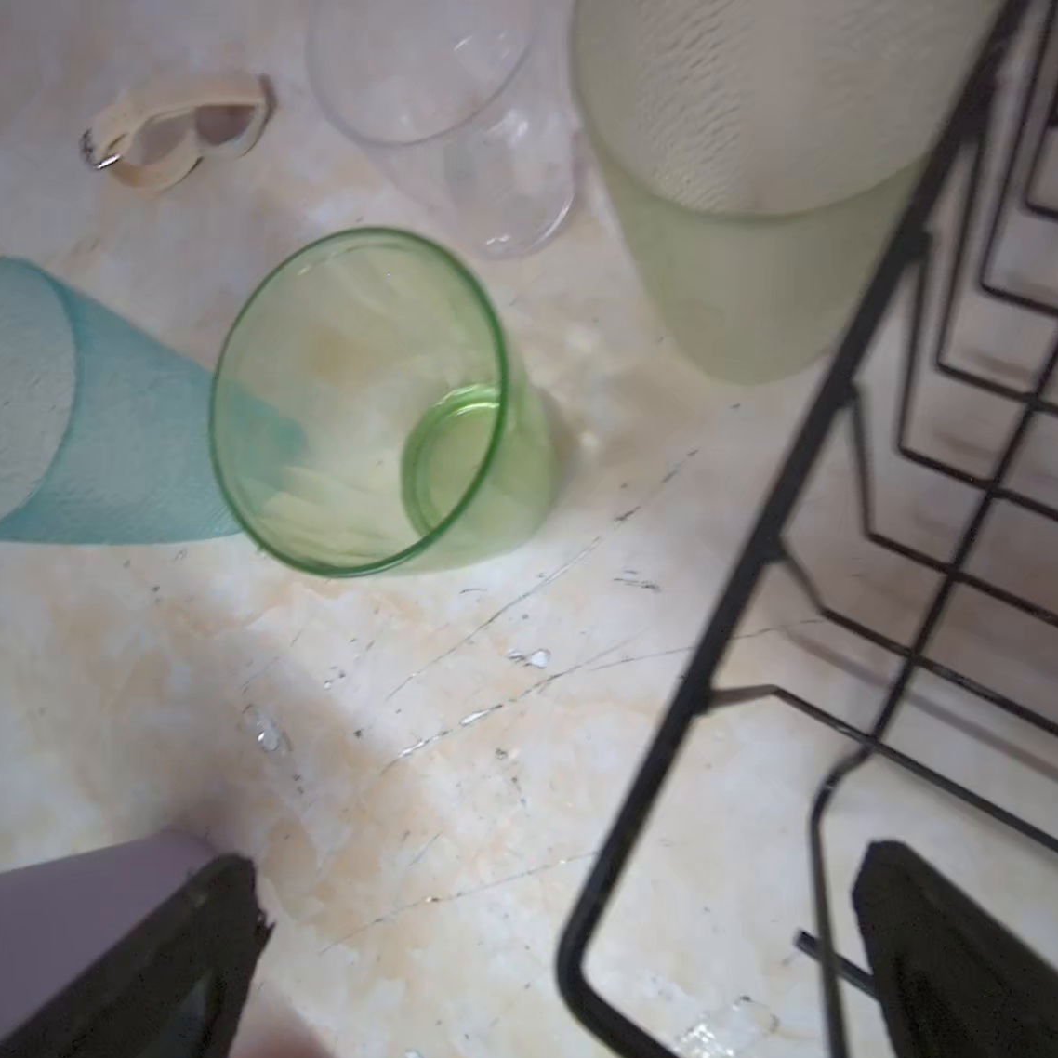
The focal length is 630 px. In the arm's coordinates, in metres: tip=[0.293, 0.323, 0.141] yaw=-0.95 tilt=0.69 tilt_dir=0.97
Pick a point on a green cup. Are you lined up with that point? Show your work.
Green cup: at (413, 478)
Where the gripper would land if lowered vertically: (564, 885)
Offset right in the picture ≈ -0.090 m
Offset up in the picture ≈ 0.101 m
Picture right, in the arm's axes = (cos(yaw), sin(yaw)) = (cos(-0.95), sin(-0.95)) = (0.582, -0.813)
Picture up, in the arm's axes = (-sin(yaw), cos(yaw)) = (0.813, 0.582)
Move = offset right × picture right + offset up × picture up = -0.090 × (0.582, -0.813) + 0.101 × (0.813, 0.582) = (0.030, 0.132) m
New position = tip + move = (0.293, 0.323) + (0.030, 0.132) = (0.323, 0.455) m
Length of the move = √(0.030² + 0.132²) = 0.135 m
Lined up (within 0.02 m)? 0.135 ≥ 0.02, so no
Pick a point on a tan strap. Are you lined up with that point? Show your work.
Tan strap: at (196, 118)
Where the gripper would land if lowered vertically: (564, 885)
Offset right in the picture ≈ -0.191 m
Offset up in the picture ≈ 0.257 m
Picture right, in the arm's axes = (cos(yaw), sin(yaw)) = (cos(-0.95), sin(-0.95)) = (0.582, -0.813)
Picture up, in the arm's axes = (-sin(yaw), cos(yaw)) = (0.813, 0.582)
Move = offset right × picture right + offset up × picture up = -0.191 × (0.582, -0.813) + 0.257 × (0.813, 0.582) = (0.098, 0.305) m
New position = tip + move = (0.293, 0.323) + (0.098, 0.305) = (0.391, 0.628) m
Length of the move = √(0.098² + 0.305²) = 0.320 m
Lined up (within 0.02 m)? 0.320 ≥ 0.02, so no
